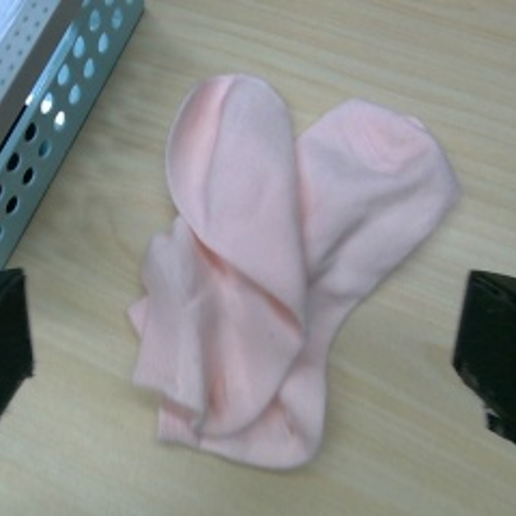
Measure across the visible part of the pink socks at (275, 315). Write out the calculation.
Real size ≈ 16.4 cm
Endpoints: (239, 462), (326, 115)
Size in the image = sqrt((326 - 239)^2 + (462 - 115)^2) = 358 px
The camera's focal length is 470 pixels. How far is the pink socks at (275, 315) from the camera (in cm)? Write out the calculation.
Distance from the camera = focal length * real size / size in the image = 470 * 16.4 / 358 = 21.5 cm
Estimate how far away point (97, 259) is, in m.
0.22
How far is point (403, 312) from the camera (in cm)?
20.3
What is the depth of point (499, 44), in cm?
22.8
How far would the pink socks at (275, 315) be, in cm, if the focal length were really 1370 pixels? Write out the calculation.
Distance from the camera = focal length * real size / size in the image = 1370 * 16.4 / 358 = 62.8 cm
